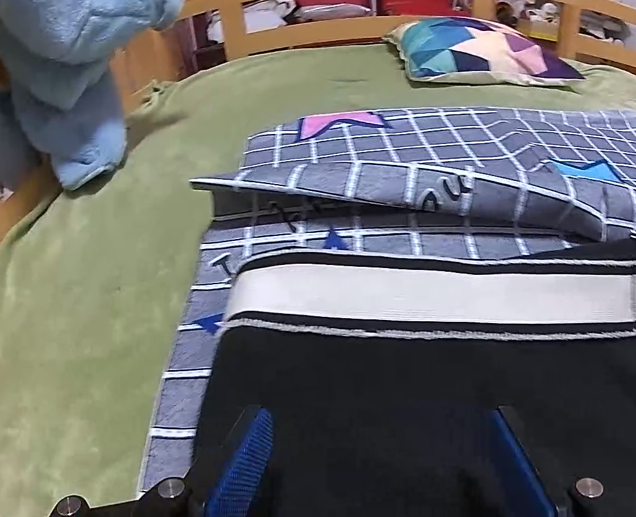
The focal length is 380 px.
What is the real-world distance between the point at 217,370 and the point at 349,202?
171 mm

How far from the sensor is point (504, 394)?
14.6cm

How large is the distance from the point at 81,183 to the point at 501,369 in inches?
21.87

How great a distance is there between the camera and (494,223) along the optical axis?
26.8cm

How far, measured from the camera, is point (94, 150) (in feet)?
1.578

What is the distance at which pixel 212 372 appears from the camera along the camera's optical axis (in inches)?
7.06

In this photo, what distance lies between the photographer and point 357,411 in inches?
5.91

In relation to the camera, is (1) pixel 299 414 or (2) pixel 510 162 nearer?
(1) pixel 299 414

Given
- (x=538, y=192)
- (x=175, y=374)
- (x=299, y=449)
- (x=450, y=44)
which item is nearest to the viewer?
(x=299, y=449)

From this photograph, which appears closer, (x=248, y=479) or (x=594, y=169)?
(x=248, y=479)

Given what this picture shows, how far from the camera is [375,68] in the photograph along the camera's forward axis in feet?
2.314

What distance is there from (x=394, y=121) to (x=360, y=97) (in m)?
0.152

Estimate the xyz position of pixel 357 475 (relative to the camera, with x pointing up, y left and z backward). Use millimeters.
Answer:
(-81, -13, -126)

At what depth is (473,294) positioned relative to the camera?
0.182 meters

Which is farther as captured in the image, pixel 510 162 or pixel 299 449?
pixel 510 162

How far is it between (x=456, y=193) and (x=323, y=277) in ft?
0.421

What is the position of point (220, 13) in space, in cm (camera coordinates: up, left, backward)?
(64.0, 27.5, -82.0)

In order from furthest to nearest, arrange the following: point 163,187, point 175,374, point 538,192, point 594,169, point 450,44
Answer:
point 450,44, point 163,187, point 594,169, point 538,192, point 175,374

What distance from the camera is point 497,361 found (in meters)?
0.159

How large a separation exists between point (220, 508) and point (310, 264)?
14.4 cm

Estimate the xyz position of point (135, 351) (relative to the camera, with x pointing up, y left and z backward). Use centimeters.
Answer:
(-5.9, 13.0, -24.0)

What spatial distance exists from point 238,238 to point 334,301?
140mm

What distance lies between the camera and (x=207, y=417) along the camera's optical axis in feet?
0.530
